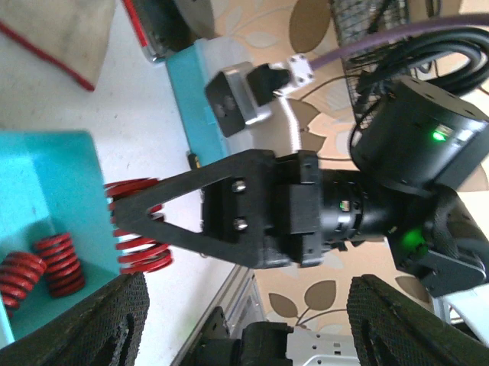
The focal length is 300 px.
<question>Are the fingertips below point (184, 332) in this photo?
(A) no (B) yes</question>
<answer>(A) no</answer>
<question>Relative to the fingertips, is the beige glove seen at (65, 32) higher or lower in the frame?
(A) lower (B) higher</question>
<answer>(B) higher</answer>
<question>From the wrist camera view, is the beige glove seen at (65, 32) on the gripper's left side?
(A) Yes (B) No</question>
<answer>(A) Yes</answer>
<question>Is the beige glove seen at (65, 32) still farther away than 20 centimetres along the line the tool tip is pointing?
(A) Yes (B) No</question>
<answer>(A) Yes</answer>
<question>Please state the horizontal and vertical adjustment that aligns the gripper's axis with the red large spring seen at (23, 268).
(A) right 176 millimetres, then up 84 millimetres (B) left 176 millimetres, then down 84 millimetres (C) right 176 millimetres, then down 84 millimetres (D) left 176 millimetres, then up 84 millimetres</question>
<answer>(B) left 176 millimetres, then down 84 millimetres</answer>
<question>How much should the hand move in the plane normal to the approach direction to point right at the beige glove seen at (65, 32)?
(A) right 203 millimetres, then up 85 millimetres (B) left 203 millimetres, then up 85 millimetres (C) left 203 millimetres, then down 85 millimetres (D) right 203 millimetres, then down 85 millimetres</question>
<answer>(B) left 203 millimetres, then up 85 millimetres</answer>
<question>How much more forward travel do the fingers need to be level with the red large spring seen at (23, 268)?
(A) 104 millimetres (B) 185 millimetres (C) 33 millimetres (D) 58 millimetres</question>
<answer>(A) 104 millimetres</answer>
